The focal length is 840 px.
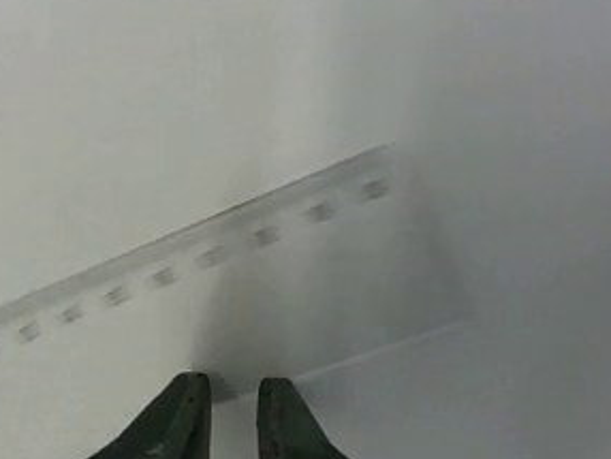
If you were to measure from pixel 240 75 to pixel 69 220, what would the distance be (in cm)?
4.0

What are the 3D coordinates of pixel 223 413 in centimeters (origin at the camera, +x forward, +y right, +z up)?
(15.2, -1.5, -3.4)

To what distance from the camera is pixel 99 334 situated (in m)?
0.150

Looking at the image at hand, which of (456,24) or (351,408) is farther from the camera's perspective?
(351,408)

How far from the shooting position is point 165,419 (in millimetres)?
117

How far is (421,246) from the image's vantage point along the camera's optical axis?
13.6 cm

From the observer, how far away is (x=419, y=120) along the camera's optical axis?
0.129 m

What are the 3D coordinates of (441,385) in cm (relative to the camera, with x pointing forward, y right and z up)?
(14.4, 2.3, -2.7)

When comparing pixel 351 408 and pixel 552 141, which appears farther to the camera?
pixel 351 408

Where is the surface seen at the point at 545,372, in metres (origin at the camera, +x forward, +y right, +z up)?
(0.140, 0.040, -0.024)

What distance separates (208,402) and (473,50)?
0.242ft

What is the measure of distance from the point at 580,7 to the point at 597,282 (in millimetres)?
42

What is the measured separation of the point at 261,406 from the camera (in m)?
0.134

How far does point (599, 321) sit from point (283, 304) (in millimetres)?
52

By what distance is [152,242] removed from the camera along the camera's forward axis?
0.142 m

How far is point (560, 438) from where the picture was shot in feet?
0.472

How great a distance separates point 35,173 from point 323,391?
63 millimetres

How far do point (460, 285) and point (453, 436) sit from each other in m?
0.029

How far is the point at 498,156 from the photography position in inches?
5.08

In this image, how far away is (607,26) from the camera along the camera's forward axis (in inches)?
4.76
